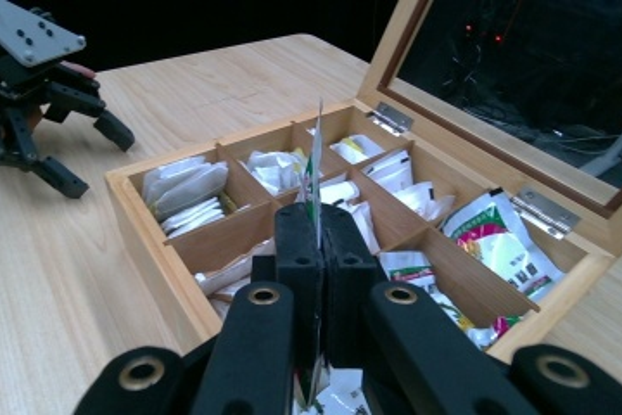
Width of the hinge seen at (538, 210) please. -> ~20 mm.
The hinge seen at (538, 210) — depth? -> ~249 mm.
